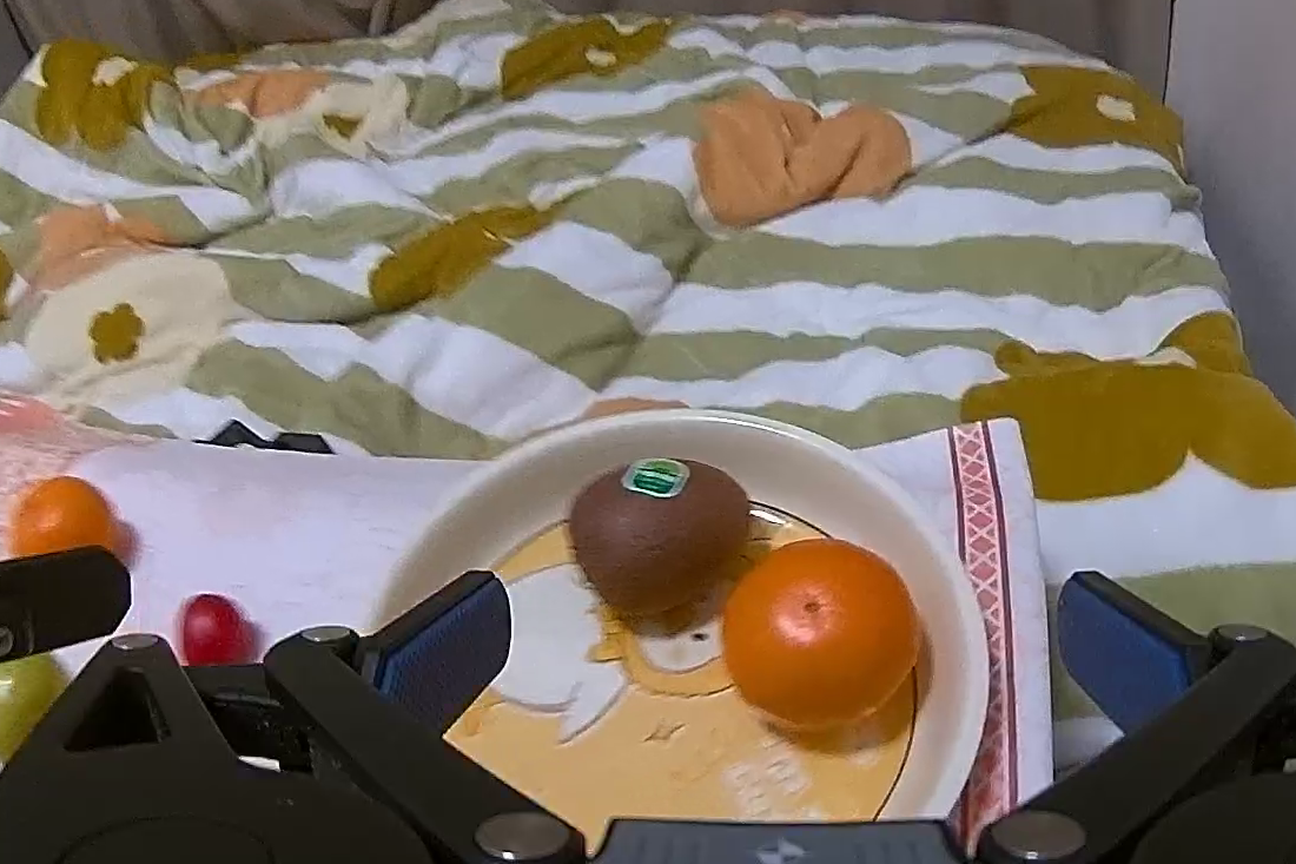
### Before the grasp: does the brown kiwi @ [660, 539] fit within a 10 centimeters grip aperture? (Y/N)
Y

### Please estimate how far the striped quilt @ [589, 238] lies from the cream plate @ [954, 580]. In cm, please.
53.1

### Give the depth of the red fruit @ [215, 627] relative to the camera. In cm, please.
27.0

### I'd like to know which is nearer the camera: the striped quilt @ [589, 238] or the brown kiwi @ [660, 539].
brown kiwi

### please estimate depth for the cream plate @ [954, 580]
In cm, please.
26.7

